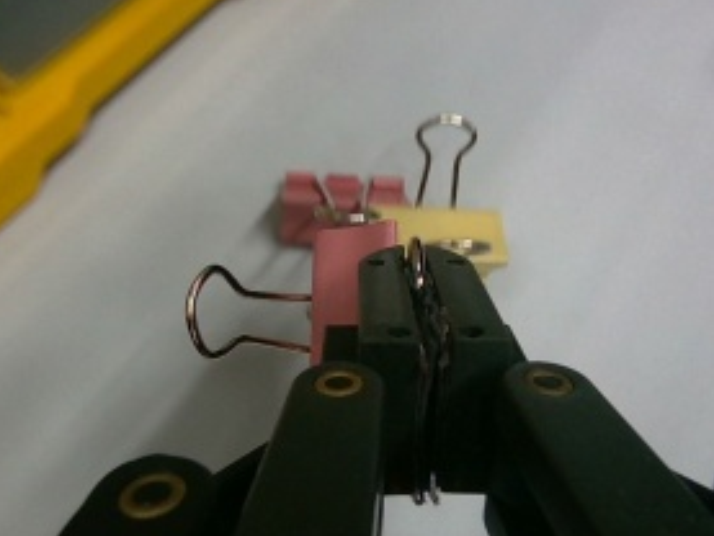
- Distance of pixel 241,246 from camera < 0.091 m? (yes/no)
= no
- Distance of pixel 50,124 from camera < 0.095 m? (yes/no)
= no
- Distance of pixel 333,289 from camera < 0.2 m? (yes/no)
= yes
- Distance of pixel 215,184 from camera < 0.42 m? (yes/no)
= yes
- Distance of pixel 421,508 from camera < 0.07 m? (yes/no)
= no
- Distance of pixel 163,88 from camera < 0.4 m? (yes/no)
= yes
